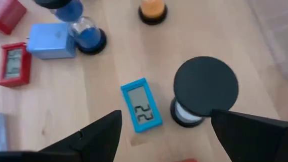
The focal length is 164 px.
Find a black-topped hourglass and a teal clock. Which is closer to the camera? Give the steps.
Black-topped hourglass: at (205, 88), depth ≈ 11.8 cm
Teal clock: at (140, 112), depth ≈ 20.2 cm
Comparison: 11.8 < 20.2
Answer: black-topped hourglass
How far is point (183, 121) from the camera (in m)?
0.202
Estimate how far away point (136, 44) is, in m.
0.245
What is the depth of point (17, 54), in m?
0.239
